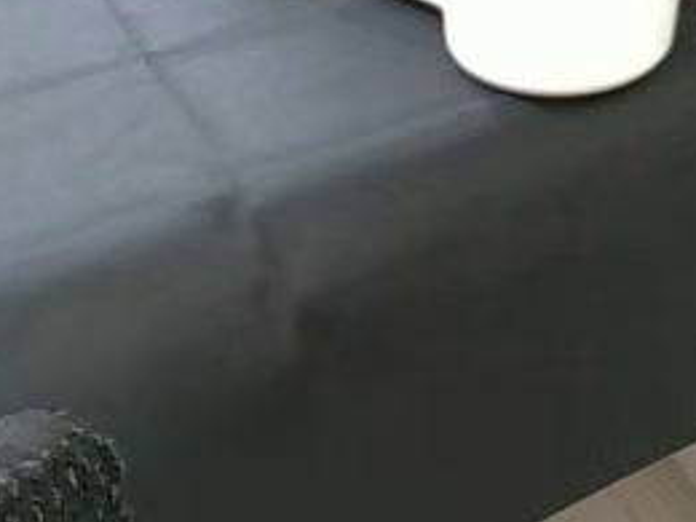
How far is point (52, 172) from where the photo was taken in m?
0.233

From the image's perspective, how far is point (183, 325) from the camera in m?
0.214

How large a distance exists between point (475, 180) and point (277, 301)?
0.048m

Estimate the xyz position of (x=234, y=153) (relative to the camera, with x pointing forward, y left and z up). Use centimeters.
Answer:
(23.2, 2.4, 2.2)

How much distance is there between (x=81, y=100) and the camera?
0.830 ft

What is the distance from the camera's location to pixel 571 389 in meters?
0.245

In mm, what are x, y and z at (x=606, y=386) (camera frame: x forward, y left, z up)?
(248, -59, -29)

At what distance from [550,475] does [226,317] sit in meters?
0.087

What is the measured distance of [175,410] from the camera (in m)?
0.214

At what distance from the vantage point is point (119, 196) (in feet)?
0.739

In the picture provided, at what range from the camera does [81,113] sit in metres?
0.249

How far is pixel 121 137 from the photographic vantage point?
0.788 feet

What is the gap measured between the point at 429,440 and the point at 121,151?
0.296 feet

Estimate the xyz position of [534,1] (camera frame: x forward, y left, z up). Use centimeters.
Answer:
(22.0, -3.7, 5.1)

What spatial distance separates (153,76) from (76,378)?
8.2 centimetres

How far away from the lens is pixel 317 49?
0.260 metres
